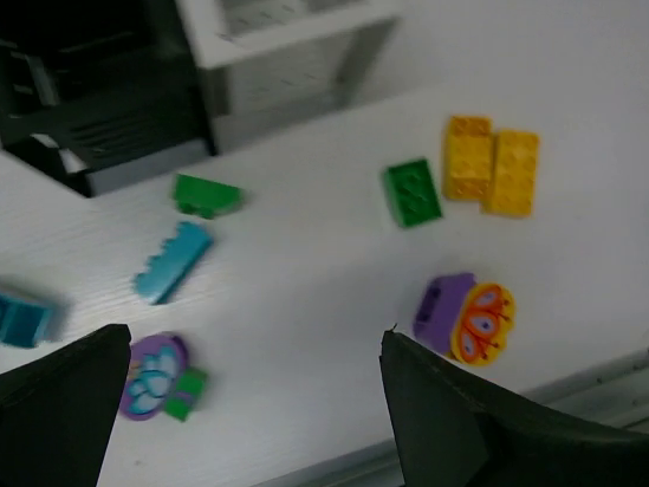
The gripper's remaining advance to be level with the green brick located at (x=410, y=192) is 0.19m.
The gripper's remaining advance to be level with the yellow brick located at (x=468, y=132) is 0.23m.
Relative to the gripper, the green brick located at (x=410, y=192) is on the right.
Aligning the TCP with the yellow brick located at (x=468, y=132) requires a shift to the right.
